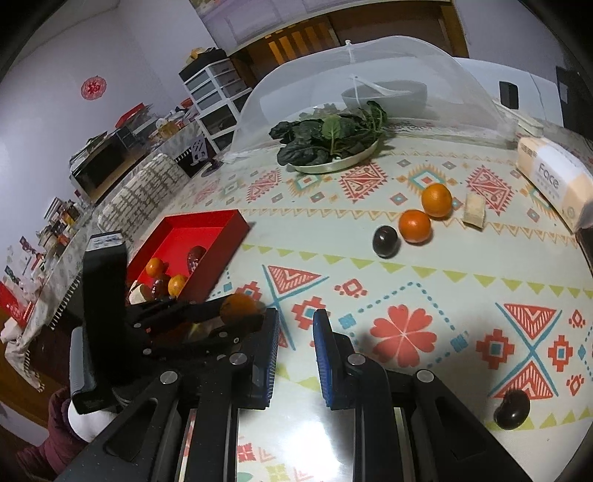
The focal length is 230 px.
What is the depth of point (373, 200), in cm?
26.3
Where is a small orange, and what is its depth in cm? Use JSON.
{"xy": [414, 223], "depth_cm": 18.4}
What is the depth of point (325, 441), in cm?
12.2
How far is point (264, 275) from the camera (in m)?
0.252
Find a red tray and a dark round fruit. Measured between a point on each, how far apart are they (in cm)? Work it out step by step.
Red tray: at (182, 235), depth ≈ 39.9 cm
Dark round fruit: at (386, 243), depth ≈ 19.2 cm
Difference across the image ≈ 29.7 cm
Depth difference = 39.9 - 19.2 = 20.7 cm
Distance = sqrt(difference across the image^2 + depth difference^2) = sqrt(29.7^2 + 20.7^2) = 36.2 cm
